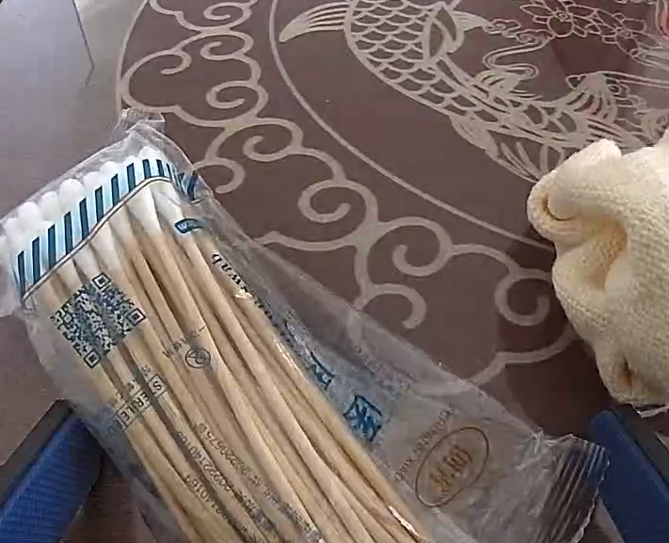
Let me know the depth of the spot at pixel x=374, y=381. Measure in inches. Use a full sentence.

The camera sees the spot at pixel x=374, y=381 at a depth of 4.8 in.

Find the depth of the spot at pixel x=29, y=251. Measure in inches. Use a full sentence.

From where the picture was taken, the spot at pixel x=29, y=251 is about 4.4 in away.

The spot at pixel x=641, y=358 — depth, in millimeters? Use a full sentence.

The distance from the camera to the spot at pixel x=641, y=358 is 107 mm.

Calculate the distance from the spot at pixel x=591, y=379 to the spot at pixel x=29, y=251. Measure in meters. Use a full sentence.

The spot at pixel x=29, y=251 lies at a distance from the spot at pixel x=591, y=379 of about 0.129 m.

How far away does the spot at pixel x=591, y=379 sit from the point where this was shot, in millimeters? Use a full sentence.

In this image, the depth of the spot at pixel x=591, y=379 is roughly 125 mm.

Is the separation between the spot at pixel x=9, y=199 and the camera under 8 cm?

nope

